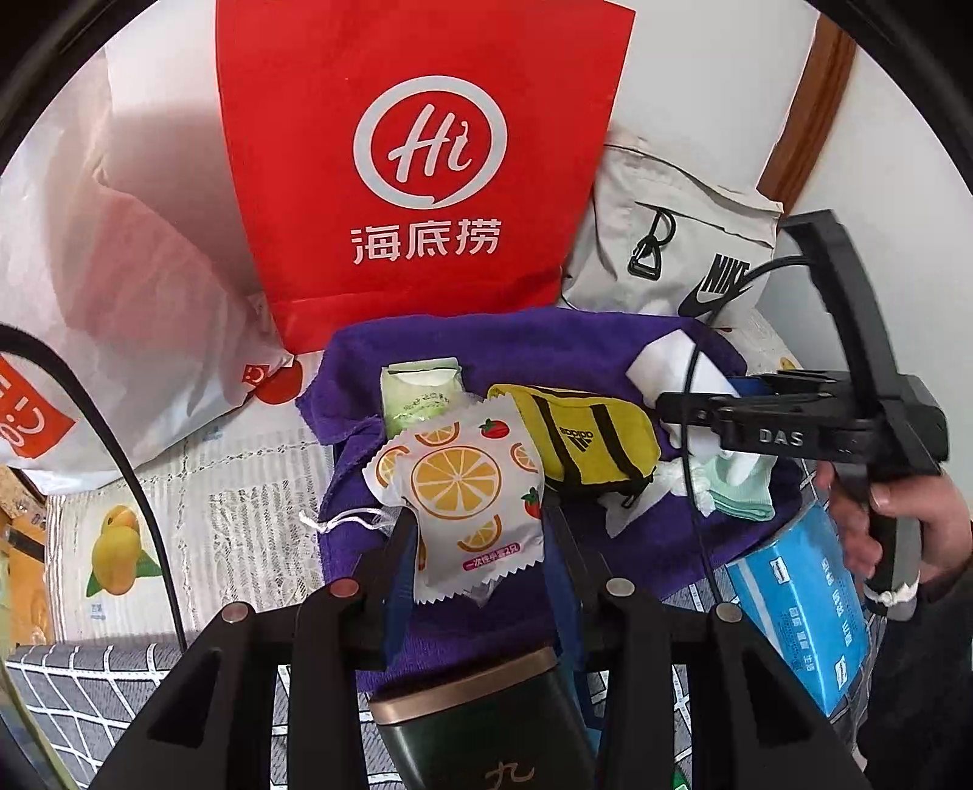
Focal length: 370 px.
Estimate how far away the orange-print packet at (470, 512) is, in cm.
12.9
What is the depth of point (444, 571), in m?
0.11
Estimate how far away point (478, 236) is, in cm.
22.3
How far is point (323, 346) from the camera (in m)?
0.27
